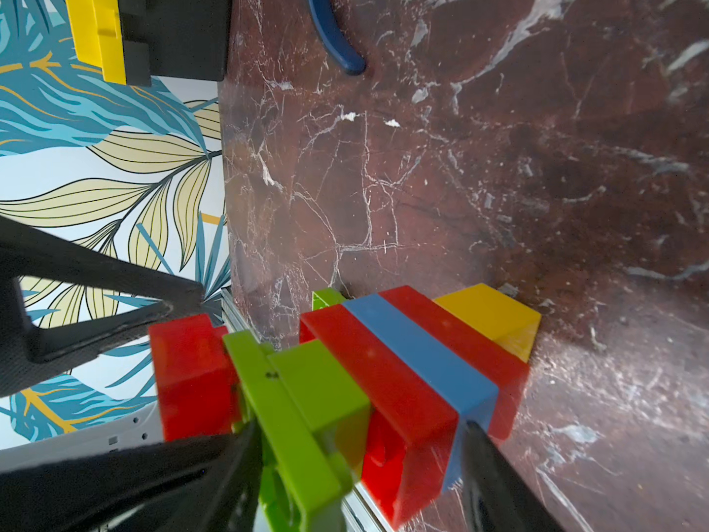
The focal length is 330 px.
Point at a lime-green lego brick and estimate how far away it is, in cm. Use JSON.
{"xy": [333, 404], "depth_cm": 9.2}
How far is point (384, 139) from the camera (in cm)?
23.0
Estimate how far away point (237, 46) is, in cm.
45.6
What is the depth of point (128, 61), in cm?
42.8
